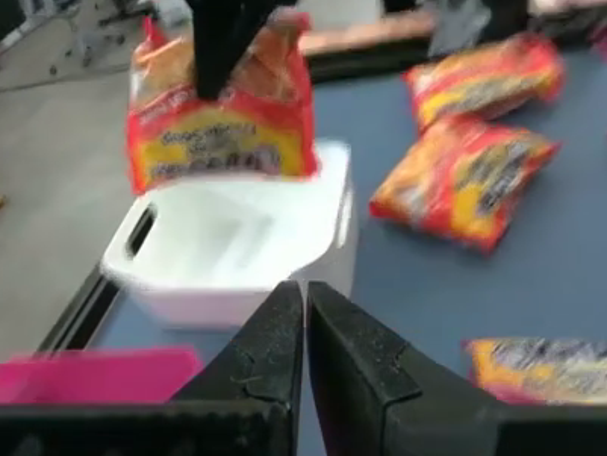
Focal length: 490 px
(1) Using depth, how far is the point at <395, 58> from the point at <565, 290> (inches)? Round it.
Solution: Approximately 15 in.
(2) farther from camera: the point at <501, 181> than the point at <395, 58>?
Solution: nope
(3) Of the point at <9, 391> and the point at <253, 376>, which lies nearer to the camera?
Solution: the point at <253, 376>
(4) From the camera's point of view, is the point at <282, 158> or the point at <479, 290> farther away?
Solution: The point at <479, 290> is the more distant one.
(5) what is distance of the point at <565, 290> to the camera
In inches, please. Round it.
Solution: 14 in or so.
